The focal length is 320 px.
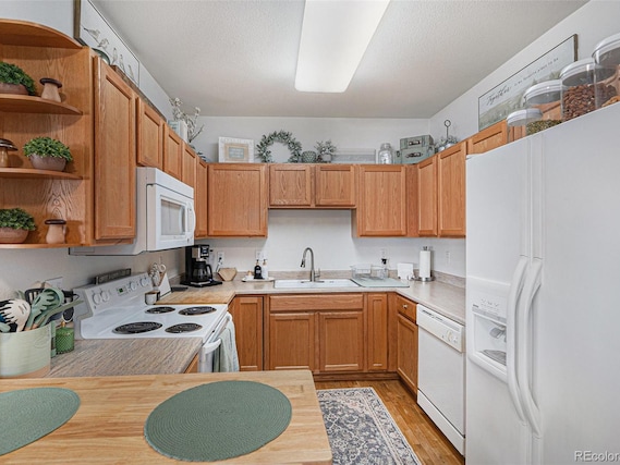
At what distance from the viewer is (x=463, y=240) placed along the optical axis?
295cm

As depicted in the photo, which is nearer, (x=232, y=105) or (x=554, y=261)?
(x=554, y=261)

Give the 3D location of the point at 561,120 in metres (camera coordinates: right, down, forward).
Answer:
(1.00, -0.45, 1.32)

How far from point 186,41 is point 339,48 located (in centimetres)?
104

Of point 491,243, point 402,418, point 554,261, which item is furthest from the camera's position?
point 402,418

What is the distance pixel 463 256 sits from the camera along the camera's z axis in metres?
2.98

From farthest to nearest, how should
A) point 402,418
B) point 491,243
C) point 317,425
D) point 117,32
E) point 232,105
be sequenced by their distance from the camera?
point 232,105
point 402,418
point 117,32
point 491,243
point 317,425

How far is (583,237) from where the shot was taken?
1068 millimetres

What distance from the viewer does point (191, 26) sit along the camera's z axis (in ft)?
6.47

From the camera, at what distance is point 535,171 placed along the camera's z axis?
1.28 meters

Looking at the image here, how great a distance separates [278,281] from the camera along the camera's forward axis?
3.41 m

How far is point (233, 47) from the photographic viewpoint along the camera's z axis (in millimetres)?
2199

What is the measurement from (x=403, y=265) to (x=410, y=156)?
115 centimetres

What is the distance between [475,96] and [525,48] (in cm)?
58

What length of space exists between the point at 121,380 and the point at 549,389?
1.50 metres

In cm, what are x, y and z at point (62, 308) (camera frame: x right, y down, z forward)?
(-96, 29, 119)

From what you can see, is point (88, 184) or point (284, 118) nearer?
point (88, 184)

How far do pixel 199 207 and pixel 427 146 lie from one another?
2.36 metres

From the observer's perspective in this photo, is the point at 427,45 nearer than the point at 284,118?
Yes

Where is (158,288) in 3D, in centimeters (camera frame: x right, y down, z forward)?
(-120, 44, 247)

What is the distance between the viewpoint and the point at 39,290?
47.6 inches

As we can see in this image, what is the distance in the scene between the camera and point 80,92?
1.24 meters

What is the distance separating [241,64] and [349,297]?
2.16 meters
